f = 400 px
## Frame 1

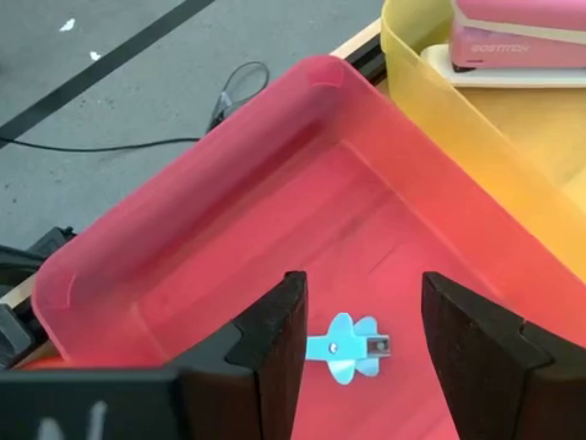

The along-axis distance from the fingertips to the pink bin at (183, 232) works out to 0.120 meters.
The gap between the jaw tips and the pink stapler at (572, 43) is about 0.207 meters.
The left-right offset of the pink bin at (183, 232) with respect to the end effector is 0.098 meters to the left.
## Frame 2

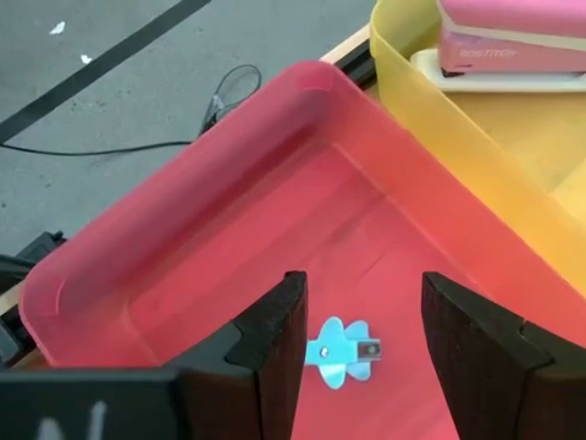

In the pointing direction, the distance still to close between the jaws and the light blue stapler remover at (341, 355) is 0.081 meters.
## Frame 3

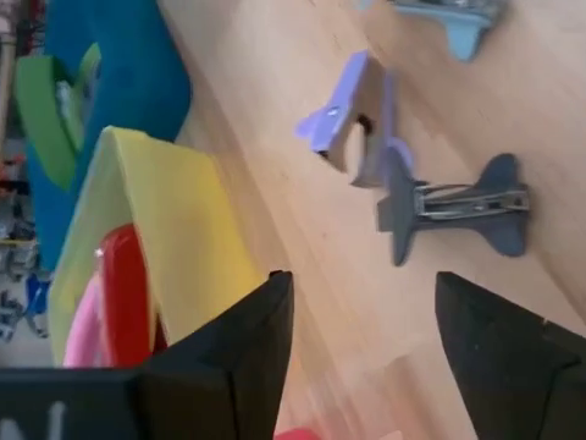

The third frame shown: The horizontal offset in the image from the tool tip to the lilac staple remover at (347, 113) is 0.004 meters to the left.
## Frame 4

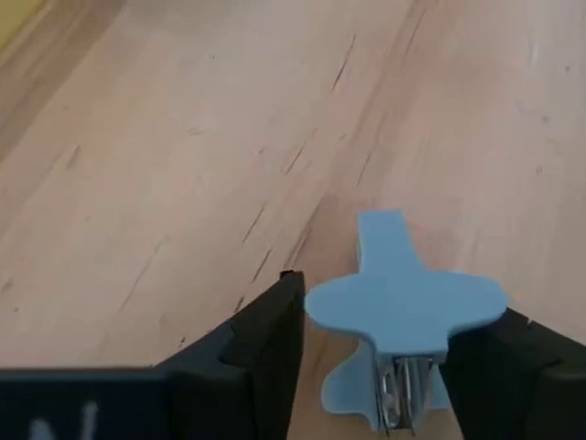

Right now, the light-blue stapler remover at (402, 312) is 0.037 meters from the gripper tips.
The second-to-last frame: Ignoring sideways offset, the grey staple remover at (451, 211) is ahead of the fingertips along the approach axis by 0.036 meters.
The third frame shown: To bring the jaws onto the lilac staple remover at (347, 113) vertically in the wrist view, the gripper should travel 0.044 meters up.
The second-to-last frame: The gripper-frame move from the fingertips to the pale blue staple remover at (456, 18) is 0.037 meters to the right, 0.077 meters up and 0.068 meters forward.
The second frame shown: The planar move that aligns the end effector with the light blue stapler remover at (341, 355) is 0.005 meters to the left and 0.085 meters down.
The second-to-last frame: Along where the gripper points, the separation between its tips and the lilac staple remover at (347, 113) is 0.060 meters.
